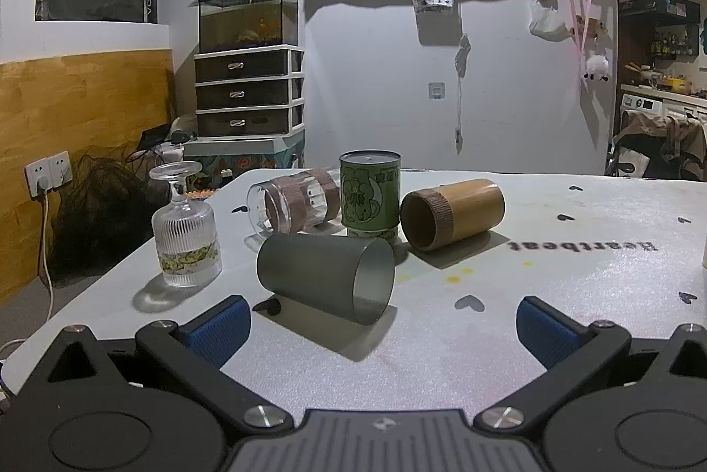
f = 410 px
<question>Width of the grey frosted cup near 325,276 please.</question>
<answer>6.6cm</answer>
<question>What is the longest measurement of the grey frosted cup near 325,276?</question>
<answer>12.7cm</answer>
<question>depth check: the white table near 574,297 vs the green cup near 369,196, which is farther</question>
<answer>the green cup</answer>
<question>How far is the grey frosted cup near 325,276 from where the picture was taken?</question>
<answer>31.7cm</answer>
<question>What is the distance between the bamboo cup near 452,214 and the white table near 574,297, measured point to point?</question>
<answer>16.3cm</answer>
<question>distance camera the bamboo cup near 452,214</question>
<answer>44.9cm</answer>
